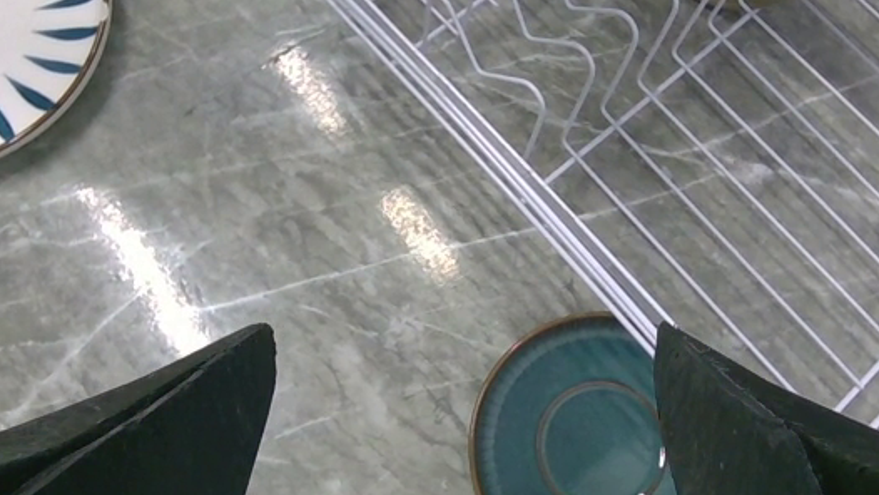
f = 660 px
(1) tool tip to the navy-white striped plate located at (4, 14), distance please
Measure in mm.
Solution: 410
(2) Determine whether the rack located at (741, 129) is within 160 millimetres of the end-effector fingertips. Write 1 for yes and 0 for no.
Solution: 0
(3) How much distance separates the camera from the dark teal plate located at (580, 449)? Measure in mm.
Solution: 348
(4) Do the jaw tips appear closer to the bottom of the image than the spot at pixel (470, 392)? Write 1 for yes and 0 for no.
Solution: 0
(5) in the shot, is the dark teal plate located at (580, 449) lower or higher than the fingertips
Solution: lower
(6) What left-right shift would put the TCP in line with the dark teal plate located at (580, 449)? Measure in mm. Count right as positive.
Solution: +56
